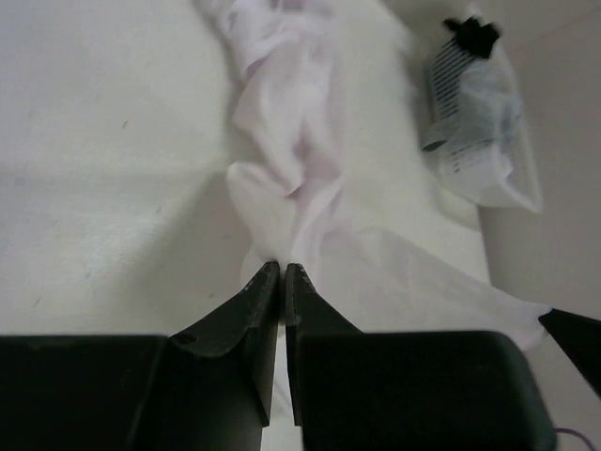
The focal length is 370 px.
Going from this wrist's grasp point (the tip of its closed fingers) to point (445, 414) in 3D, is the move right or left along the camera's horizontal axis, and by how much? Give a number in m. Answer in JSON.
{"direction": "right", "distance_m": 0.017}

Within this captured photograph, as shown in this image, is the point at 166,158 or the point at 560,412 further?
the point at 560,412

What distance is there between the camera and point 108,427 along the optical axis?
0.029m

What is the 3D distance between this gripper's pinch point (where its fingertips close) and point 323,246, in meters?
0.183

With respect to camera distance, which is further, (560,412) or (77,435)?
(560,412)

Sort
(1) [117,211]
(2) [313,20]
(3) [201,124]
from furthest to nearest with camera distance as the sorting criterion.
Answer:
(2) [313,20] > (3) [201,124] > (1) [117,211]

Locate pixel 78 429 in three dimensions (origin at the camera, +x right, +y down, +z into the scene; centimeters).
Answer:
(-1.7, 1.6, 2.9)

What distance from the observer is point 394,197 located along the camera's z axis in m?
0.510

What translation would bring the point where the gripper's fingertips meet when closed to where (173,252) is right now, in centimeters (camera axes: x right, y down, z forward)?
(-8.1, -0.1, 11.2)

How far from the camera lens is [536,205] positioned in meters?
0.703

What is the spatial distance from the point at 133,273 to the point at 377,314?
19.9 cm

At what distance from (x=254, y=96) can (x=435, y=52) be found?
517mm

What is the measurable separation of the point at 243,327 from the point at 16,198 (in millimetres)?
190

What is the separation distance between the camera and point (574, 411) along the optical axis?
65.5cm

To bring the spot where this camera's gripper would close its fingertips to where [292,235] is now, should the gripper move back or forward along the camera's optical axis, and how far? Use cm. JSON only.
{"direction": "forward", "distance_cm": 13.9}

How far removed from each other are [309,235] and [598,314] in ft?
2.106

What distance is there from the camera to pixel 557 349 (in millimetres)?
680

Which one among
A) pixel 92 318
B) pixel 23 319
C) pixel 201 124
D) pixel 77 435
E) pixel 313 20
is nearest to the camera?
pixel 77 435

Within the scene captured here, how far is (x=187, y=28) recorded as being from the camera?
1.017 feet

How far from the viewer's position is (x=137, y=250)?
0.799ft

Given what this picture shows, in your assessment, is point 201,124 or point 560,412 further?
point 560,412

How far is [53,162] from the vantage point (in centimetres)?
21.8

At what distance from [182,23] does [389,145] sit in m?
0.326

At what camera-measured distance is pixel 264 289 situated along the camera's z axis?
0.365 feet

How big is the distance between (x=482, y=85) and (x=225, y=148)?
0.451 meters

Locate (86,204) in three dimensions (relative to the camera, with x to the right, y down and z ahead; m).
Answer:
(-0.129, -0.016, 0.227)

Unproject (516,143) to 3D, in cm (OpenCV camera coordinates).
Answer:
(46.3, -18.2, 75.4)
